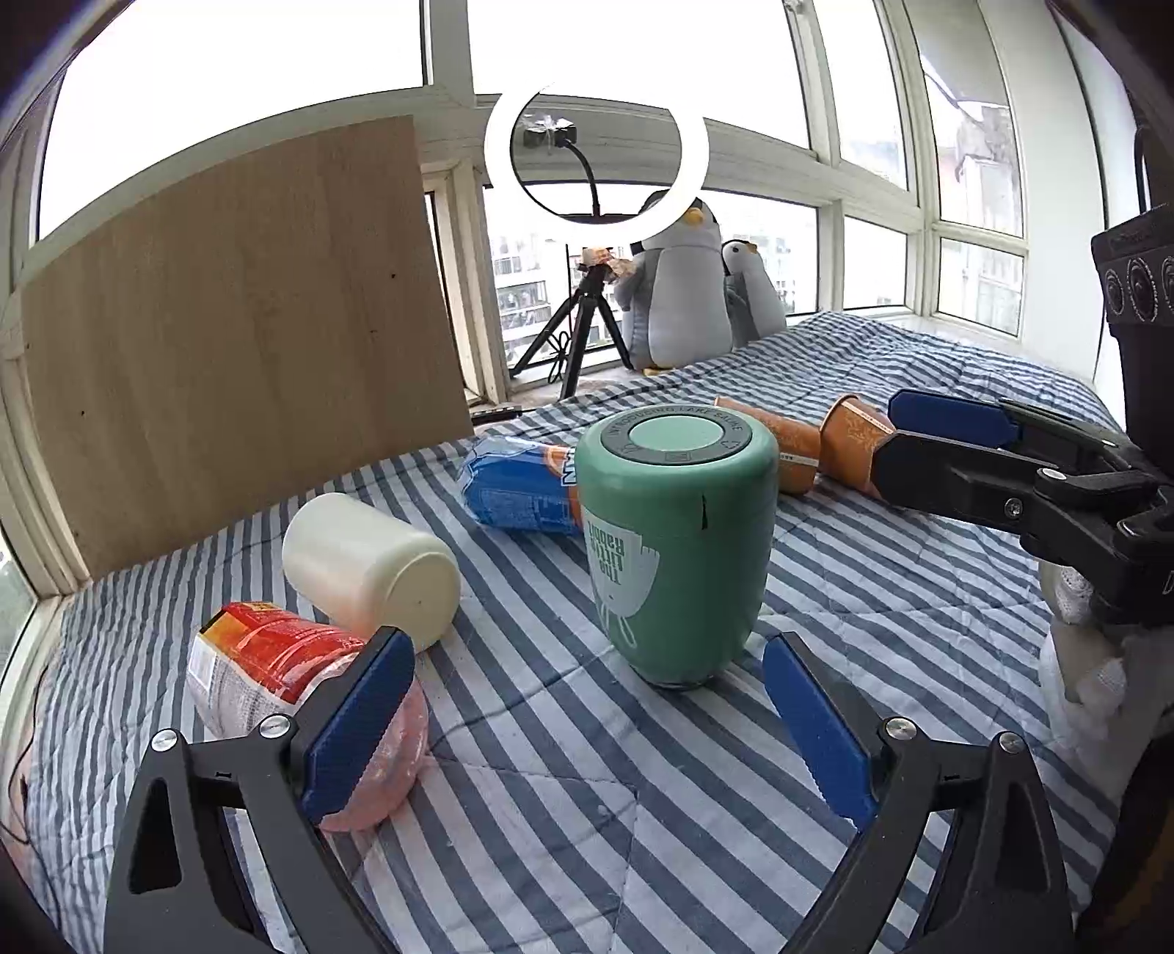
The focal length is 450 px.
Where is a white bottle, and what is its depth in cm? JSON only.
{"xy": [367, 569], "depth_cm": 19.9}
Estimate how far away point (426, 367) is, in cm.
46.5
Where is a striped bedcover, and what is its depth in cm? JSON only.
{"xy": [588, 808], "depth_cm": 15.3}
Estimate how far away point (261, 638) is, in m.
0.139
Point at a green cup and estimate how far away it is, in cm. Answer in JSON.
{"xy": [677, 544], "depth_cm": 14.3}
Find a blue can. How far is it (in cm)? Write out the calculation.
Pixel: (518, 485)
Edges: (518, 530), (523, 439)
Apparent span = sqrt((523 - 518)**2 + (530 - 439)**2) = 91 px
True span ~ 6.2 cm
Distance from the camera = focal length * true span / apparent span = 450 * 6.2 / 91 = 30.7 cm
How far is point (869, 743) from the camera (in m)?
0.061
